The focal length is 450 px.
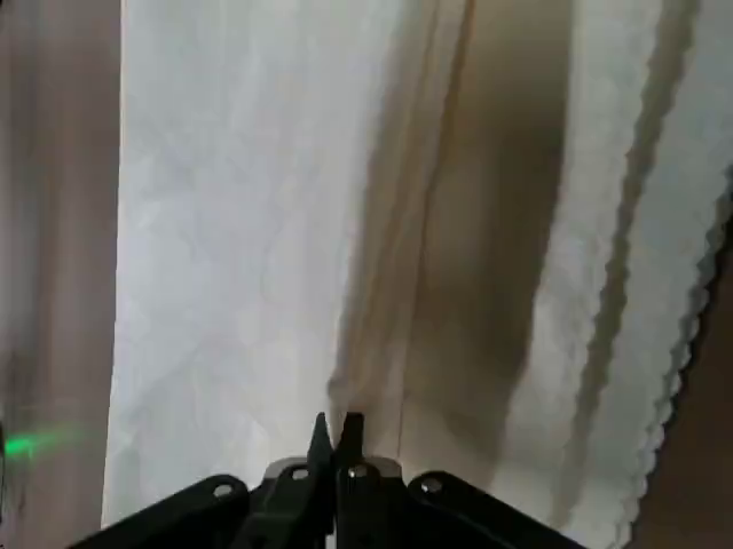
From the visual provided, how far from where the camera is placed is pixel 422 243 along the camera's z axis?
15.8cm

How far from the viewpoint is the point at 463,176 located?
0.145m

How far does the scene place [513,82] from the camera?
0.132 metres

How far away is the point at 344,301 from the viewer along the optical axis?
0.159m

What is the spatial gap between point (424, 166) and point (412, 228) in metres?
0.022

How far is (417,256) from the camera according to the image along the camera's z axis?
6.27 inches

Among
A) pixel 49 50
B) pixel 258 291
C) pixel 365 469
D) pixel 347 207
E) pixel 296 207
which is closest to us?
pixel 365 469

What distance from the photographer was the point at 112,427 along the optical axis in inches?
14.78

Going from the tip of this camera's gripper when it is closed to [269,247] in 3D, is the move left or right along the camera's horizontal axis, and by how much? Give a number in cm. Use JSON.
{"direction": "left", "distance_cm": 4.0}

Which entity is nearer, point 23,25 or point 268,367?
point 268,367

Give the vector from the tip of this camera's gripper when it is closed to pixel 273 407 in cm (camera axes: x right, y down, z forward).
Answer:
(-3.9, 1.1, 6.6)

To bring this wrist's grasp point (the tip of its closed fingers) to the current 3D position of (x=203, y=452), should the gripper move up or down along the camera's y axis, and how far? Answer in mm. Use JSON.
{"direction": "down", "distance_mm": 56}

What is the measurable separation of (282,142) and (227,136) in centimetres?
5.4

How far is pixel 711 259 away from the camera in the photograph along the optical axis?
10.0cm

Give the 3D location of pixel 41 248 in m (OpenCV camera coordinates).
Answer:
(-0.476, -0.041, 0.641)

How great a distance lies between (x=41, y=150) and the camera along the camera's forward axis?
2.080 ft

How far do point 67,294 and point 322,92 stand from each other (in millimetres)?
500

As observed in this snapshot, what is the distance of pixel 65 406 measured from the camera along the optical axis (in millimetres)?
547

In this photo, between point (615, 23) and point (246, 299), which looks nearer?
point (615, 23)

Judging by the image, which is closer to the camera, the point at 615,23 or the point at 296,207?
the point at 615,23

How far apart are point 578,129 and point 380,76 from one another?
75mm

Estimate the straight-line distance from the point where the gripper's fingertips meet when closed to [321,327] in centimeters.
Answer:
5.2

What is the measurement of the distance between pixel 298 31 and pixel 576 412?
192mm

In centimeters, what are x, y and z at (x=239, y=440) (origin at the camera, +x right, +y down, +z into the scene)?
(-7.1, 9.2, 24.6)

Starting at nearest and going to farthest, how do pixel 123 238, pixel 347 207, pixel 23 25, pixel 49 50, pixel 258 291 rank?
pixel 347 207
pixel 258 291
pixel 123 238
pixel 49 50
pixel 23 25

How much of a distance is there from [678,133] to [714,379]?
5.8 cm

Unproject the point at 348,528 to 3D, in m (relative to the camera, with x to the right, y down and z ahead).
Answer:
(-0.004, 0.046, 0.081)
